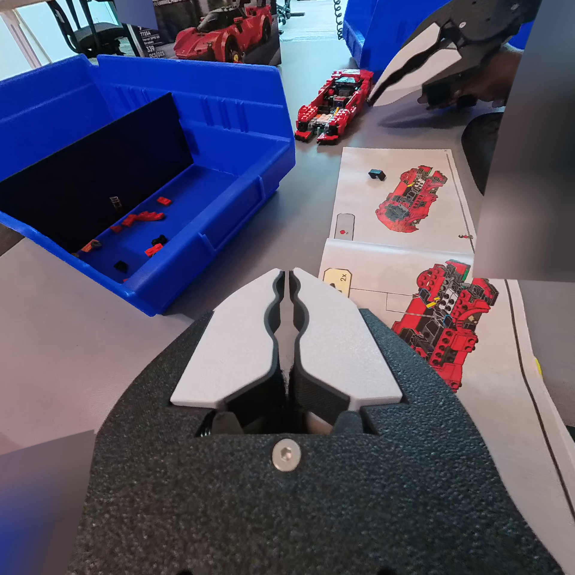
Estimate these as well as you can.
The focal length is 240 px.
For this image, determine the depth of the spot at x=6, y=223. 10.7 cm
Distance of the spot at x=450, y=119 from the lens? 33.1 cm
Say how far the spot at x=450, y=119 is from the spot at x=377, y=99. 11.0 cm
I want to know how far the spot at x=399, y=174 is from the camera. 27.0 cm
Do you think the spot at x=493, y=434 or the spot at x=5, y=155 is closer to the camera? the spot at x=493, y=434
